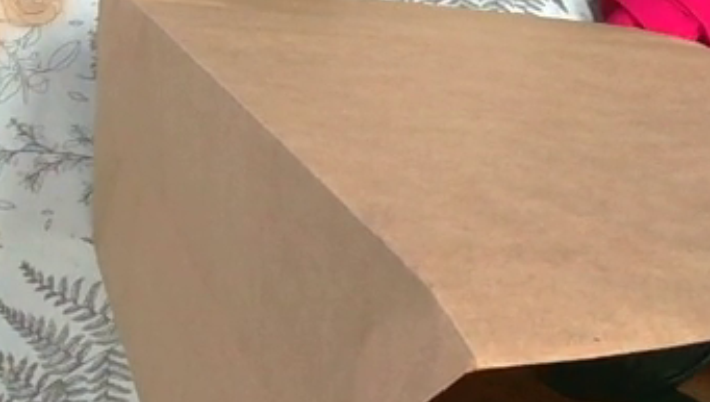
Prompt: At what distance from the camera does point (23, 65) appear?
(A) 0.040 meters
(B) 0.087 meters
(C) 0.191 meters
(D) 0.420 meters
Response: D

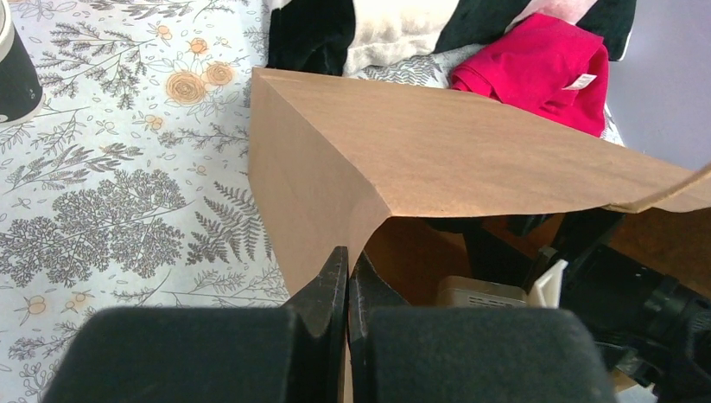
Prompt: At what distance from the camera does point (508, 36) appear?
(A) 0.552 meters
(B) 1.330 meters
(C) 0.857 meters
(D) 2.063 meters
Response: A

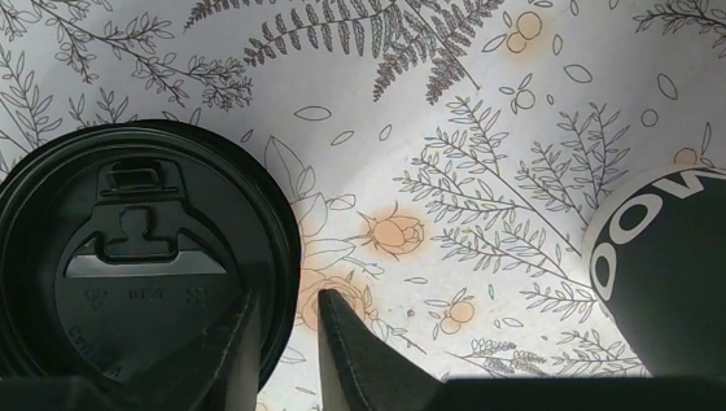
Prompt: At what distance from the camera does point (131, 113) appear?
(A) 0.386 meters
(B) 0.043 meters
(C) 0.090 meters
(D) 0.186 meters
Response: D

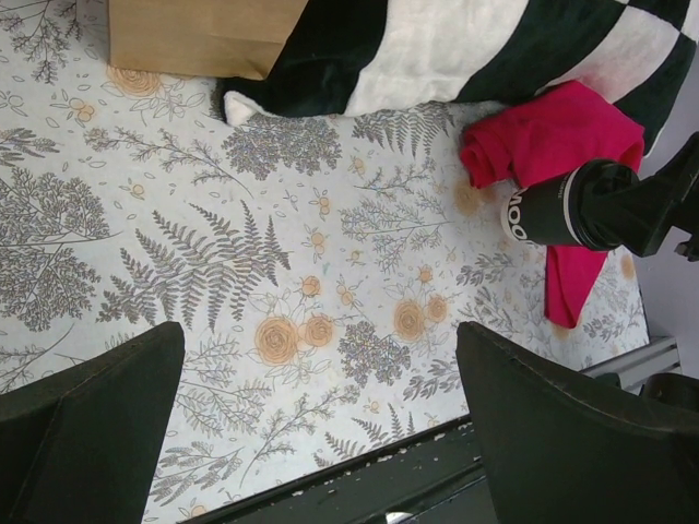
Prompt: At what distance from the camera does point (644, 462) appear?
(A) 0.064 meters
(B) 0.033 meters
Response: A

